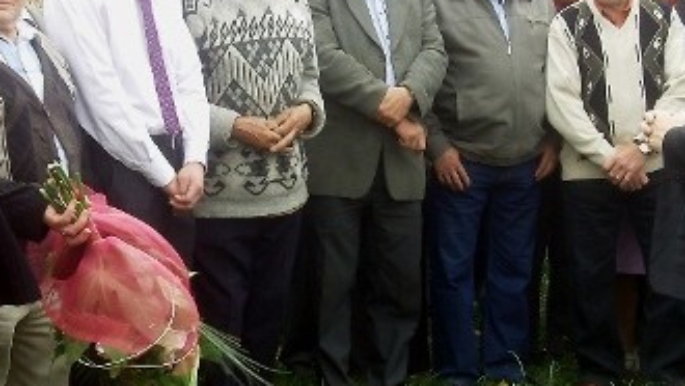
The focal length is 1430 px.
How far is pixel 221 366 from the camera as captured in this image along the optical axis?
5.27 meters

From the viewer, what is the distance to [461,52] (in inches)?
252

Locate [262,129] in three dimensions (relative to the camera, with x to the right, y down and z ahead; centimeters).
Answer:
(-30, -24, 541)

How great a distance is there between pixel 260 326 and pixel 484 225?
58.4 inches

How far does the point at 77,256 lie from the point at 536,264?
3.21 metres

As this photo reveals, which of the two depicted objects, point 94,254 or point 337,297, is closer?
point 94,254

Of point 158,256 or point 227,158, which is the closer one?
point 158,256

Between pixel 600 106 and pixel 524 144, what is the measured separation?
1.27 feet

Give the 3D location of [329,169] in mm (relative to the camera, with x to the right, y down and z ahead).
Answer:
(-57, -101, 6011)

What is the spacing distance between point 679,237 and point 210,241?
181 cm

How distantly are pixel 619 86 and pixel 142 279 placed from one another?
3.04 meters

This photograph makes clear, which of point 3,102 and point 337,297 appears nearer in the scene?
point 3,102

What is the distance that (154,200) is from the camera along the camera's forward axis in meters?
5.08

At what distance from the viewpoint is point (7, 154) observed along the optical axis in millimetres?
4345

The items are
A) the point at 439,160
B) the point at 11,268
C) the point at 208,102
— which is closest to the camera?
the point at 11,268

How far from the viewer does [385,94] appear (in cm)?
597

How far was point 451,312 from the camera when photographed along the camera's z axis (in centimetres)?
652

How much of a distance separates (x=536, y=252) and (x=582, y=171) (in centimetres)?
55

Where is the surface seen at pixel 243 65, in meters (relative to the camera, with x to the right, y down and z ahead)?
(-0.38, -0.49, 5.48)

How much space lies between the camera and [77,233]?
410 cm

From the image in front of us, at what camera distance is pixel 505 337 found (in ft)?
22.0

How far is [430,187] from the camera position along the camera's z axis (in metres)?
6.56

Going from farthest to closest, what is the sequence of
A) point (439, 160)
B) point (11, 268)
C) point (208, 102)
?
point (439, 160), point (208, 102), point (11, 268)
